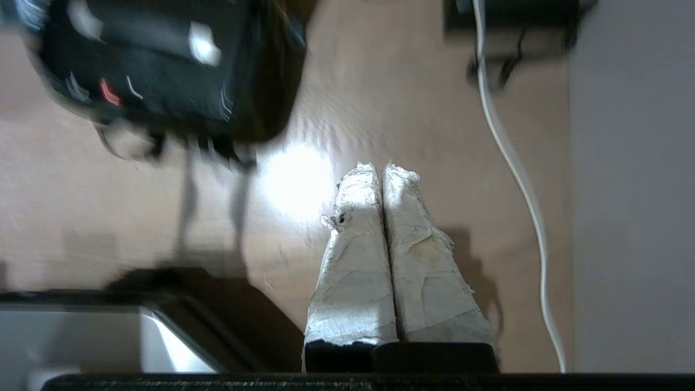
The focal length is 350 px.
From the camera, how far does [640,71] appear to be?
444 millimetres

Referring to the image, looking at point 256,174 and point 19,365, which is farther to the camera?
point 256,174

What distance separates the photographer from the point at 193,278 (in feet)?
1.99

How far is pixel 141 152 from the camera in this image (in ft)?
2.01

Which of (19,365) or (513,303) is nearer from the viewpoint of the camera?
(19,365)

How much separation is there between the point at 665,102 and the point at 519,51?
0.785 ft

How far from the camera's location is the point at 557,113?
0.59 m

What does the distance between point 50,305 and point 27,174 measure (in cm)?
34.8

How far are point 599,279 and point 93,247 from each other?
2.734 ft

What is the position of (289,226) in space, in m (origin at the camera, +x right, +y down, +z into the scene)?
(-0.104, 0.049, 0.603)

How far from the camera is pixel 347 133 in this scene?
605 millimetres

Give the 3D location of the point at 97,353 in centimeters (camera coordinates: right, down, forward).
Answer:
(-29.7, 18.3, 41.0)

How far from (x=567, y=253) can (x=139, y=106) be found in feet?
2.28

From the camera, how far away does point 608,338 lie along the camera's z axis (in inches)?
20.07

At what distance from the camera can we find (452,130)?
0.60 meters

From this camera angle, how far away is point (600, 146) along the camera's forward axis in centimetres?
51.9

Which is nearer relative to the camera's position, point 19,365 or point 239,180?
point 19,365

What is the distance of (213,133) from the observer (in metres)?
0.48

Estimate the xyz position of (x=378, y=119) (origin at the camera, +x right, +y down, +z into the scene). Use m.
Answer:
(0.048, -0.135, 0.604)

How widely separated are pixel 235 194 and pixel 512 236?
0.48 metres

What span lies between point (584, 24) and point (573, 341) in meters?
0.52
